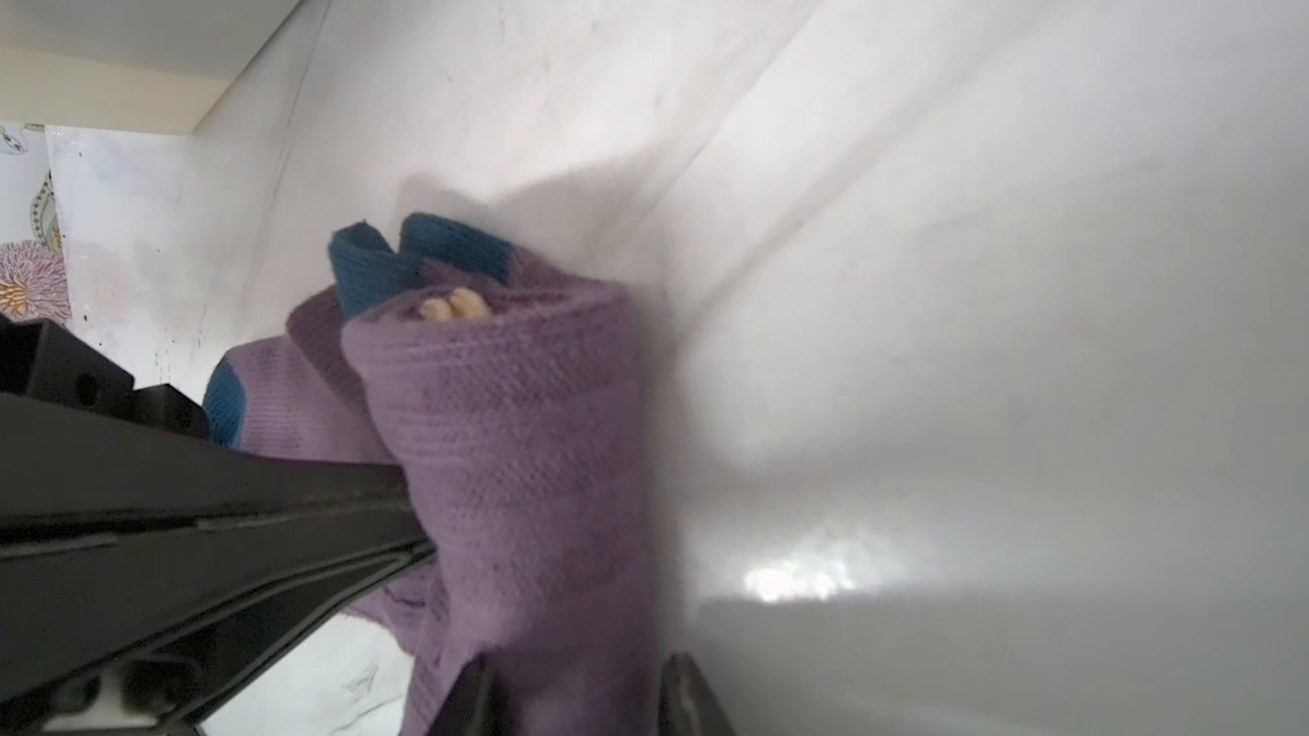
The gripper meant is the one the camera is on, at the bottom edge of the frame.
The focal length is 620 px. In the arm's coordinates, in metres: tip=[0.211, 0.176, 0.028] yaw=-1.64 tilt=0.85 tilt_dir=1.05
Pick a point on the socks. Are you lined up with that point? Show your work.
Socks: pixel (527, 484)
Spot straight below the gripper: (568, 692)
Error right in the image ≈ -0.001 m
Error up in the image ≈ 0.032 m
Image right, in the arm's axes = (cos(yaw), sin(yaw)) = (cos(-1.64), sin(-1.64)) = (-0.069, -0.998)
Image up, in the arm's axes = (-sin(yaw), cos(yaw)) = (0.998, -0.069)
Move = error right × image right + error up × image up = -0.001 × (-0.069, -0.998) + 0.032 × (0.998, -0.069) = (0.032, -0.001) m
New position = tip + move = (0.211, 0.176) + (0.032, -0.001) = (0.243, 0.175) m
Distance to move = √(0.032² + (-0.001)²) = 0.032 m
Lined up (within 0.02 m)? 0.032 ≥ 0.02, so no
